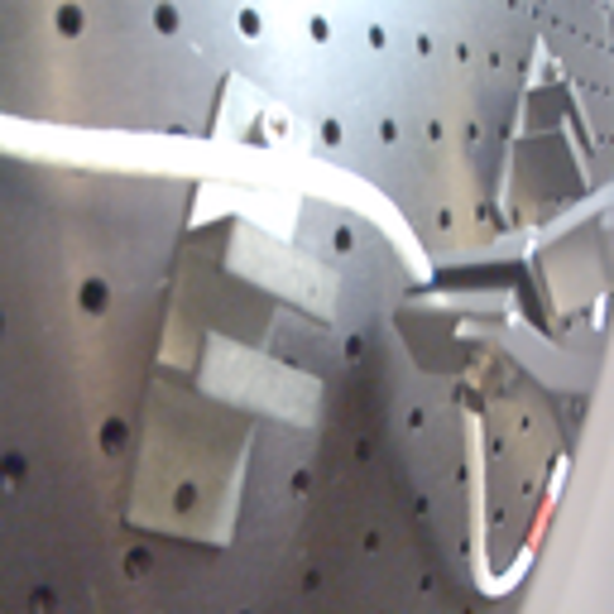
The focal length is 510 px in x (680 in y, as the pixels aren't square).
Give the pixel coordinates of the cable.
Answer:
(218, 165)

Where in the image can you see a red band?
(539, 525)

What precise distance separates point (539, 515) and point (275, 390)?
0.18m

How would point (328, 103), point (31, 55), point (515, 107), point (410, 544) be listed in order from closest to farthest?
point (31, 55) → point (328, 103) → point (410, 544) → point (515, 107)

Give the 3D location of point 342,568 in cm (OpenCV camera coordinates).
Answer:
(1.0, 6.1, 15.1)

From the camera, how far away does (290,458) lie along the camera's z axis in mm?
139

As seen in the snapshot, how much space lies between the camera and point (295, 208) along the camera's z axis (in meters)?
0.14

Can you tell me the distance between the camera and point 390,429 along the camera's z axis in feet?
0.53

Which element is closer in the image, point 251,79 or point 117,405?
point 117,405

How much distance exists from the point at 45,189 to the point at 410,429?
12.5 centimetres

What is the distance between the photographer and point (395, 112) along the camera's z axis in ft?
0.54

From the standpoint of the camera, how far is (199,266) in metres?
0.12

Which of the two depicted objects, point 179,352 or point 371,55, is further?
point 371,55

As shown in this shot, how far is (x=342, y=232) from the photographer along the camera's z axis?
0.505 feet

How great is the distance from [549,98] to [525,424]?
113mm

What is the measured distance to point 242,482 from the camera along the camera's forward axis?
0.13 metres

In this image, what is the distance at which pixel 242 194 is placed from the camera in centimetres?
12.5

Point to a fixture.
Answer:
(242,323)

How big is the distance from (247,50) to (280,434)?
7.9cm

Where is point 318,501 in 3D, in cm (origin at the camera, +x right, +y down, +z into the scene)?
(0.2, 4.2, 14.5)
